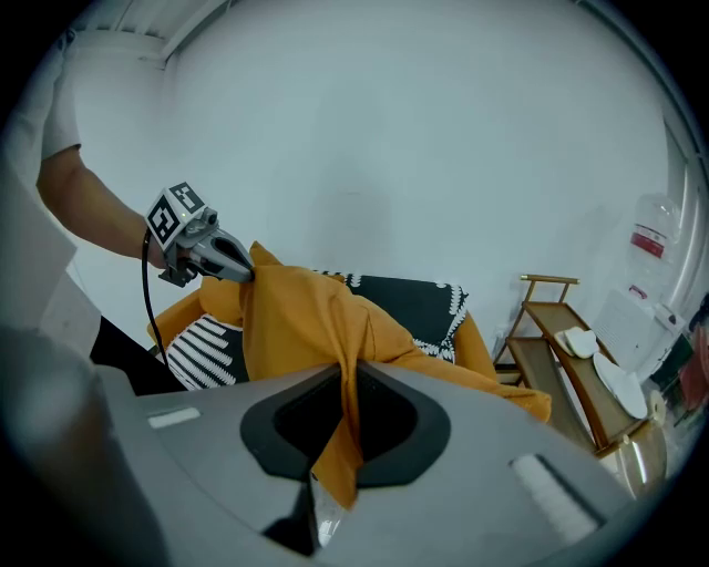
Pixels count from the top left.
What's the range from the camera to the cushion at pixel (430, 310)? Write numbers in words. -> seventy-one centimetres
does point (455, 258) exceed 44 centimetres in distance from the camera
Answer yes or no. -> yes
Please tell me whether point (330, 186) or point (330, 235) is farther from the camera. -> point (330, 235)
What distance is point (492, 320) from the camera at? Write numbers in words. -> seventy-three centimetres
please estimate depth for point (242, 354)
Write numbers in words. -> sixty-eight centimetres
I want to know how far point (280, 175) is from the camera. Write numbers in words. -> sixty-nine centimetres
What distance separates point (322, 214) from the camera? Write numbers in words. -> seventy-four centimetres
